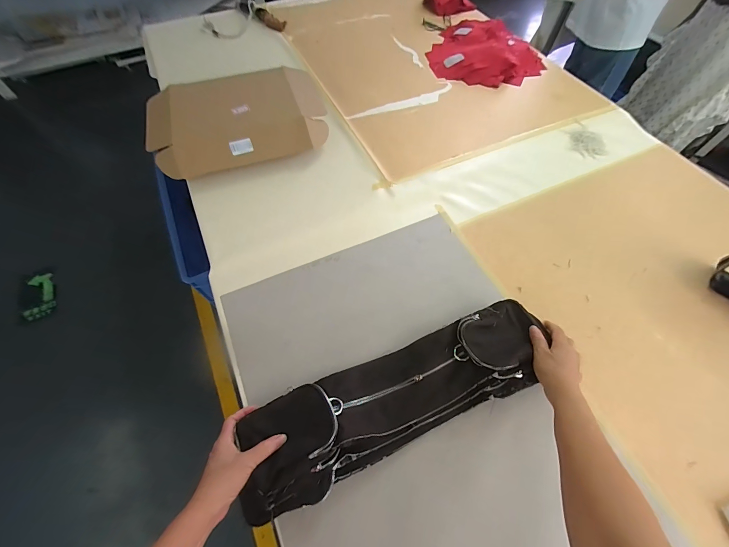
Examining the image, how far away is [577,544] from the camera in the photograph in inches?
11.56

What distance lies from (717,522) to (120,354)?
212.8cm

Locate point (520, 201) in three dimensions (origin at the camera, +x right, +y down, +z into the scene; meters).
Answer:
(0.371, -0.170, 0.730)

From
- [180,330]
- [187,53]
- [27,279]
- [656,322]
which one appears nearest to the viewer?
[656,322]

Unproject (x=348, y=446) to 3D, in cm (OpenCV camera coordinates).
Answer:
(-2.4, 25.4, 45.0)

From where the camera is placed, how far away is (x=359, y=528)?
46.1cm

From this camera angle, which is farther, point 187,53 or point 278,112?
point 187,53

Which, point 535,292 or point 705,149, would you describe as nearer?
point 535,292

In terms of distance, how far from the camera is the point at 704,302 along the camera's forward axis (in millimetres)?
617

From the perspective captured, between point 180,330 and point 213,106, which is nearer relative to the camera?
point 213,106

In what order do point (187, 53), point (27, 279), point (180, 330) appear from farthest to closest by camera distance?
point (180, 330) > point (27, 279) > point (187, 53)

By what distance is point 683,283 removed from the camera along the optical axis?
0.636 meters

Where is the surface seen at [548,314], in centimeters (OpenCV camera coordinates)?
(37.2, 8.2, 62.1)

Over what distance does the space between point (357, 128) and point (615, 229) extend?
0.668 m

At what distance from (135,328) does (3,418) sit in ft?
1.801

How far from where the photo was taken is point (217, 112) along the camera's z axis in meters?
0.704

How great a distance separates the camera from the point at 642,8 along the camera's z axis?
1044mm

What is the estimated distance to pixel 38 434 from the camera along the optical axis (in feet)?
4.041

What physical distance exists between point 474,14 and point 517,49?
336 mm

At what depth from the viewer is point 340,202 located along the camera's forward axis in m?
0.735

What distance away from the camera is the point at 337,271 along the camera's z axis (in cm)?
63.9

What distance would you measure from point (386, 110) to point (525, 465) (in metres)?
0.894

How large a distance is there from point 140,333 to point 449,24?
79.31 inches
